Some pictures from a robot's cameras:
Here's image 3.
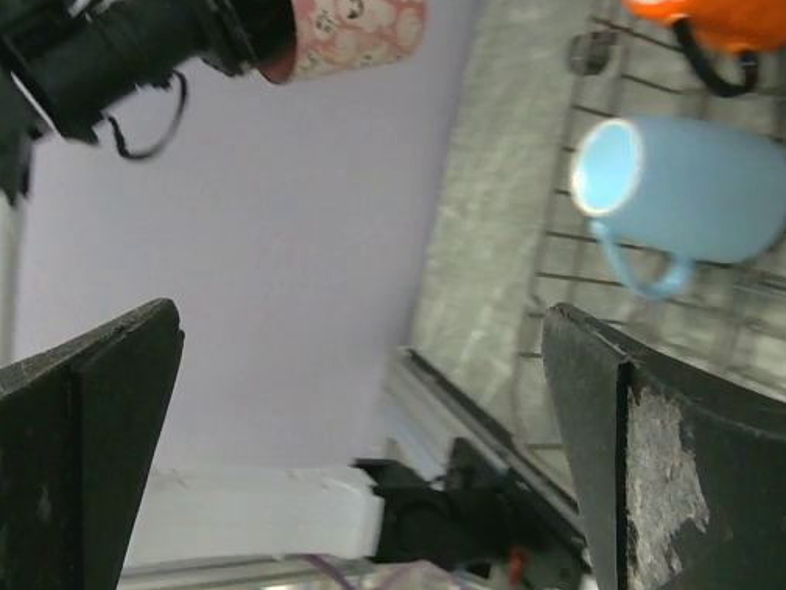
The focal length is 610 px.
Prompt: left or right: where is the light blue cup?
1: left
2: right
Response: 2

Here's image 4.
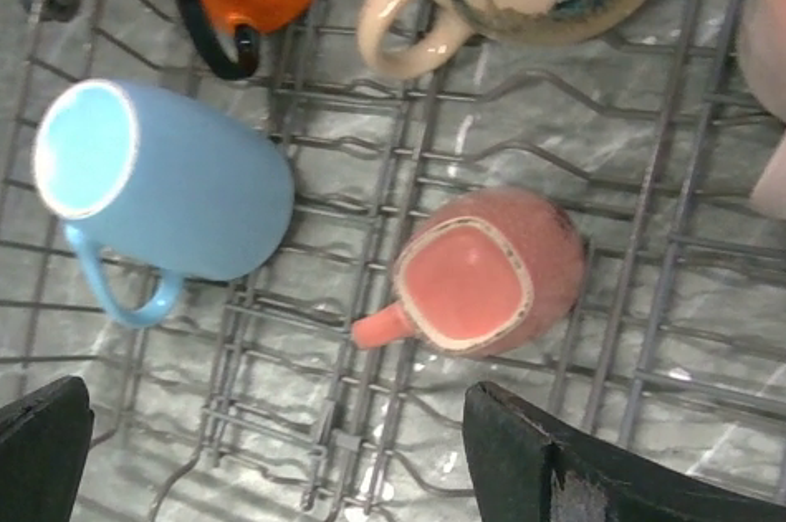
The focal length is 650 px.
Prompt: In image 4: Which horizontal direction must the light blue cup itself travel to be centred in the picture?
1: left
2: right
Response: 2

